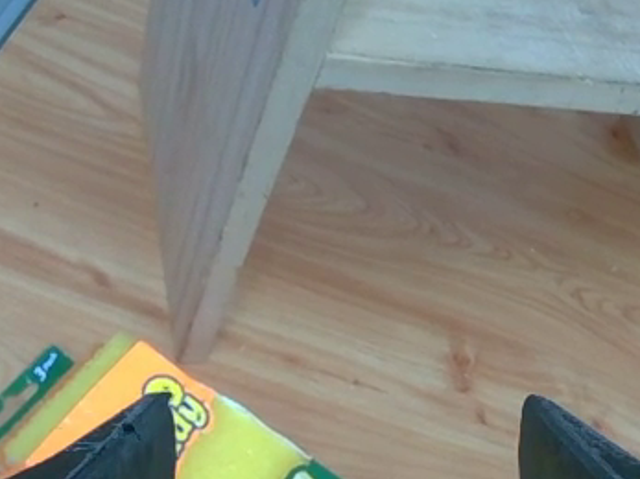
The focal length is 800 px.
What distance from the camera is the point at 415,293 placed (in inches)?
19.09

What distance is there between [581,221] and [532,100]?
0.300 metres

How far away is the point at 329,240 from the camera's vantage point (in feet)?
1.603

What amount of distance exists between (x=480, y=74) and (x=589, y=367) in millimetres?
279

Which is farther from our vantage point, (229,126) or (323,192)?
(323,192)

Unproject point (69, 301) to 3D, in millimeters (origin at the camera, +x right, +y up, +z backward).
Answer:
(-129, -32, -415)

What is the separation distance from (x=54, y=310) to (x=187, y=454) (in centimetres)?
13.3

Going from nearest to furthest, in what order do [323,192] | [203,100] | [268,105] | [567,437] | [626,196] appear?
[567,437] → [268,105] → [203,100] → [323,192] → [626,196]

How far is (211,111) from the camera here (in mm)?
335

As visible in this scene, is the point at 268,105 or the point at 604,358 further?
the point at 604,358

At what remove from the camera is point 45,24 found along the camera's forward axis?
52.3cm

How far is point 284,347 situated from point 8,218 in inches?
6.39

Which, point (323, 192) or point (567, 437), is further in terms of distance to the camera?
point (323, 192)

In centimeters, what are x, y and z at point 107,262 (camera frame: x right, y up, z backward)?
(-11.4, -1.3, -43.5)

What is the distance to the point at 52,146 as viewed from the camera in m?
0.469

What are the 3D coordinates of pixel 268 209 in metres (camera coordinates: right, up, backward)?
(-0.031, 0.017, -0.489)

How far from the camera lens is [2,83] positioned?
1.590 ft

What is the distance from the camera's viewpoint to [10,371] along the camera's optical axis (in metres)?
0.385

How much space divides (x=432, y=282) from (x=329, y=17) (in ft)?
0.908

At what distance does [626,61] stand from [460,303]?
0.218 m

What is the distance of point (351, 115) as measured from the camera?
0.558 metres

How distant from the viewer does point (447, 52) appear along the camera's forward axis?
273 mm

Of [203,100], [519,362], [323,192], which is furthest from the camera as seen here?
[323,192]
